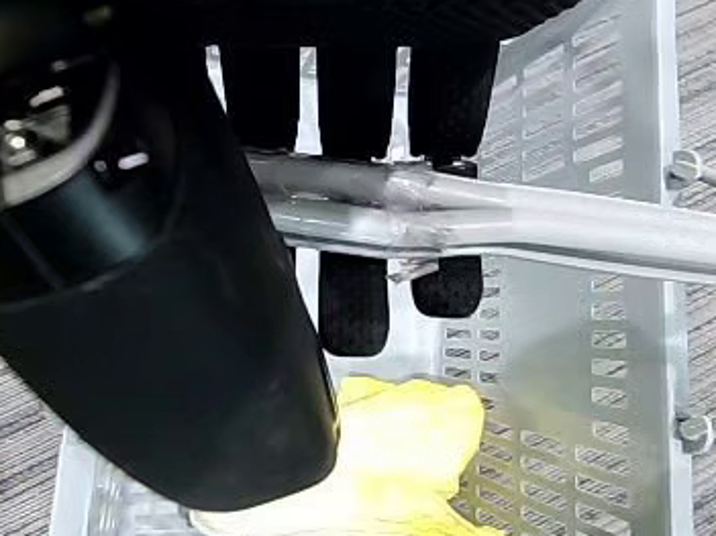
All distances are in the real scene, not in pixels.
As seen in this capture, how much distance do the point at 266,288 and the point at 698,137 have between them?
31.69 inches

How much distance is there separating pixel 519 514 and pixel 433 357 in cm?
11.9

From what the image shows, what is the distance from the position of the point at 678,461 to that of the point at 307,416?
254 mm

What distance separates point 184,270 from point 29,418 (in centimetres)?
60.2

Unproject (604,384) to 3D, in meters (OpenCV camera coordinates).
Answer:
(0.121, 0.057, 0.318)

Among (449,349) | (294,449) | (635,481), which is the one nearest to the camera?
(294,449)

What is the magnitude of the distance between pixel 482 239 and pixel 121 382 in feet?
0.21

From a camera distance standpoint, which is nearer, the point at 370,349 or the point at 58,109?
the point at 58,109

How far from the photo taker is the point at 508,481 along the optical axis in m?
0.37

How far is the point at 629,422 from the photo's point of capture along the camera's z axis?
30.4 centimetres

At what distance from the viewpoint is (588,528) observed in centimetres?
32.0

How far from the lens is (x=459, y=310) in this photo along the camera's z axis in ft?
0.48

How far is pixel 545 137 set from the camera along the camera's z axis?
1.140 feet

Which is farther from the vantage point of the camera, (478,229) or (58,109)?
(478,229)

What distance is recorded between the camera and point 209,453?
7.7 centimetres

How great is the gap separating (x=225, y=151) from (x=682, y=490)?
0.949 feet

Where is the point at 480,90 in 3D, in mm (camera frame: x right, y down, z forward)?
(22, -32, 112)

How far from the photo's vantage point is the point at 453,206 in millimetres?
101

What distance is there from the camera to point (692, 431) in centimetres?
28.0

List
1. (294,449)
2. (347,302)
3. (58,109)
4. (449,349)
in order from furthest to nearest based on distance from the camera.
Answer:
(449,349), (347,302), (294,449), (58,109)

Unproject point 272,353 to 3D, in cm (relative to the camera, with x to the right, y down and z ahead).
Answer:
(-1.0, 1.0, 7.3)

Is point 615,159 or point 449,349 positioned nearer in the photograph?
point 615,159

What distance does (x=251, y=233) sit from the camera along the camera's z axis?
0.215 ft
